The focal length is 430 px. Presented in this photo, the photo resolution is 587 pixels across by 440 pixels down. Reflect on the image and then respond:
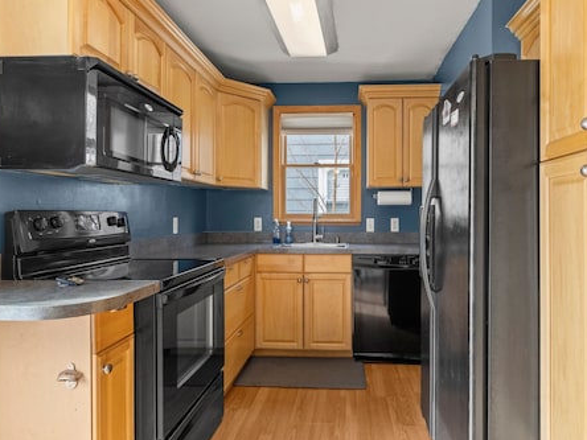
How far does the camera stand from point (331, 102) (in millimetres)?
4136

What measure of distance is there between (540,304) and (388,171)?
264cm

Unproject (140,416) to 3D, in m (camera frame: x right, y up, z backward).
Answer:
(-0.55, -0.72, -1.64)

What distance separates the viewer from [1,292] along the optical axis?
4.60 feet

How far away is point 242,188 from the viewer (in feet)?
12.7

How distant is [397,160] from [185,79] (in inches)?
74.1

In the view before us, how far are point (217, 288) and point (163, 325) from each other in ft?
2.43

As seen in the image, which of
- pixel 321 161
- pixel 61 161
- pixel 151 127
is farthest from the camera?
pixel 321 161

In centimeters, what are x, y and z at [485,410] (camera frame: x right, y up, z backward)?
(60, -60, -131)

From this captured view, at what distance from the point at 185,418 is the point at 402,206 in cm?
275

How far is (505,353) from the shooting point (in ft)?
4.25

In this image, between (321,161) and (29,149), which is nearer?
(29,149)

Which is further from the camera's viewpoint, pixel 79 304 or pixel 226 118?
pixel 226 118

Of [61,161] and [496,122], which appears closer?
[496,122]

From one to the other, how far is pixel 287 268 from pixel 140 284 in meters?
2.15

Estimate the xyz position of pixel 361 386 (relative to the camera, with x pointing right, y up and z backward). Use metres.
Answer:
(0.47, -1.14, -2.95)

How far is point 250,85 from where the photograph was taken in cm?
391

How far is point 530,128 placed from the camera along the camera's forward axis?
129 centimetres

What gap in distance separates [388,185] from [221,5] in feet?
6.49

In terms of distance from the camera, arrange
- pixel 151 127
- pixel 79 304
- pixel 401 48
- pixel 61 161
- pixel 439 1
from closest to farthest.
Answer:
pixel 79 304 → pixel 61 161 → pixel 151 127 → pixel 439 1 → pixel 401 48

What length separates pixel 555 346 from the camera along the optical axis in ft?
3.79

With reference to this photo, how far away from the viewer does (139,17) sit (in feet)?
7.19

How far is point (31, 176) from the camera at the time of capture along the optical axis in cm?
190
